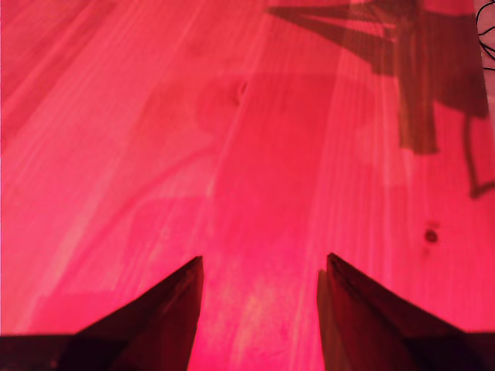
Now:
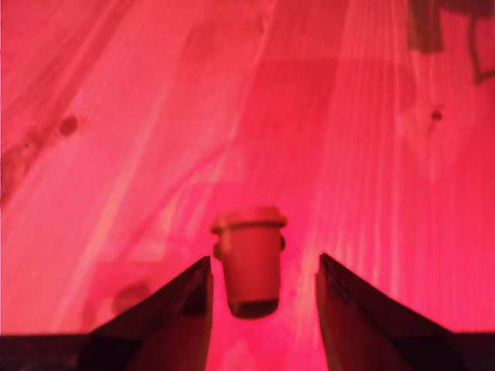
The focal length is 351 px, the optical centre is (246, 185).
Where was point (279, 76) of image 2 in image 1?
[253, 166]
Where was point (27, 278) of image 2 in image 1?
out of view
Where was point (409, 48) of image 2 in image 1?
[400, 146]
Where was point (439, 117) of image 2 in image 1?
[434, 238]
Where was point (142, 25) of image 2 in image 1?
[94, 80]
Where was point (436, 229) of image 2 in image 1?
out of view
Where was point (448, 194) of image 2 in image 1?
hidden
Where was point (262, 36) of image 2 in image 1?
[236, 111]
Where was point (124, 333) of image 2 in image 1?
on the gripper
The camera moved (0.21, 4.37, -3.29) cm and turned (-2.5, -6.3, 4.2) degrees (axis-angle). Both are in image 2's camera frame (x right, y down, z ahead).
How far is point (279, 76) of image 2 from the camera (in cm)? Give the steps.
Match in image 1: (253, 166)
Lens distortion: small
With the camera's turn undone = (253, 166) rotated by (2.5, 6.3, -4.2) degrees = (290, 148)
Shift in y = 148 - 76 = 72 px
Pixels from centre = 148 - 185 = -37 px
Depth = (focal length * move down - pixels from centre * move ahead) / shift = (351 * 4.37 - (-37) * (-3.29)) / 72 = (1533.87 - 121.73) / 72 = 1412.14 / 72 = 19.6 cm
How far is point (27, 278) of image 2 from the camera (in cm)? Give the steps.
Match in image 1: out of view, so can't triangulate
Depth by eye: about 15.1 cm
